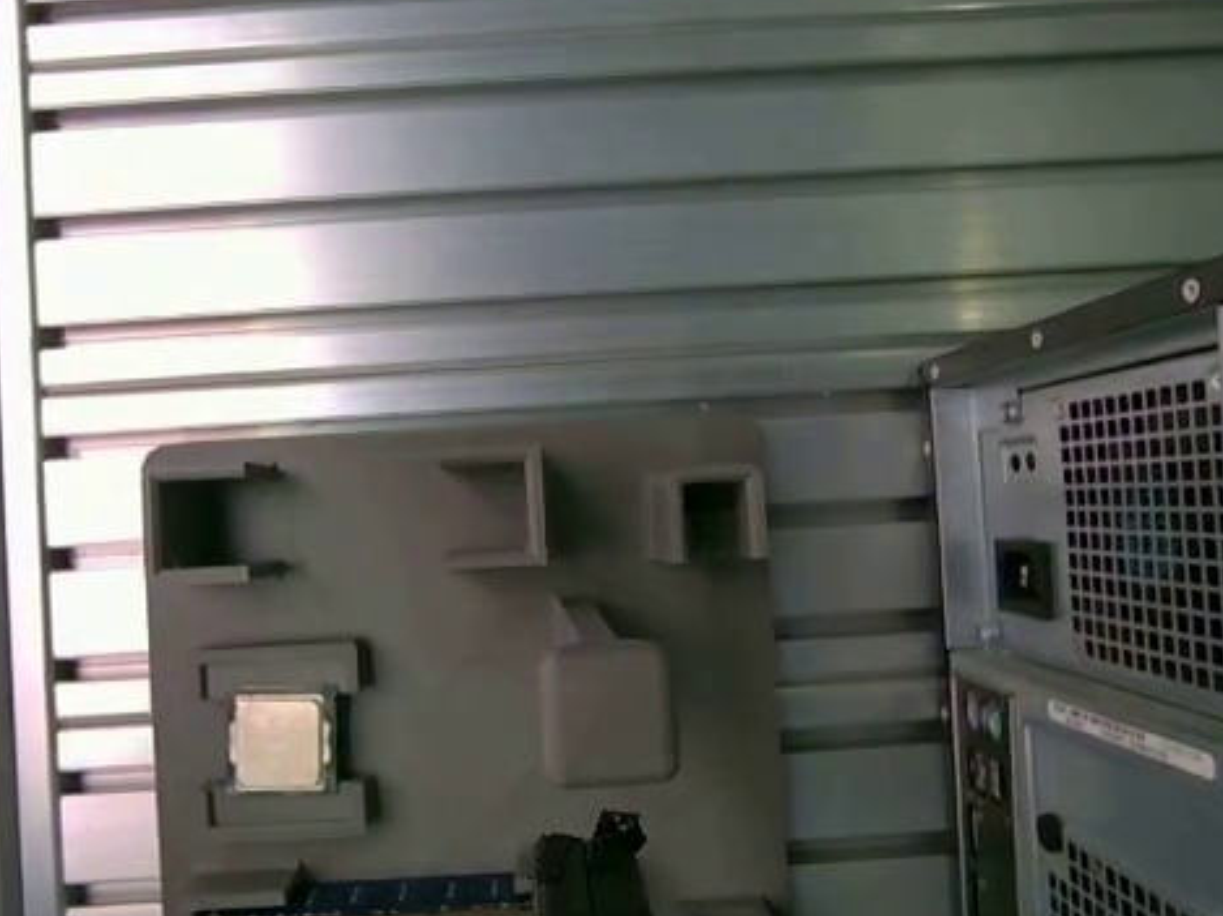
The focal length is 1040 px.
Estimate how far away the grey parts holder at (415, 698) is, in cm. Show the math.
Actual span ≈ 21.7 cm
Opposite edges: (156, 731), (773, 696)
Apparent span = √((773 - 156)² + (731 - 696)²) = 618 px
Depth = focal length · actual span / apparent span = 1040 · 21.7 / 618 = 36.5 cm
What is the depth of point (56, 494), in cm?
37.3
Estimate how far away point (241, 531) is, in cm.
36.6
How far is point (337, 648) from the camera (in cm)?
35.2
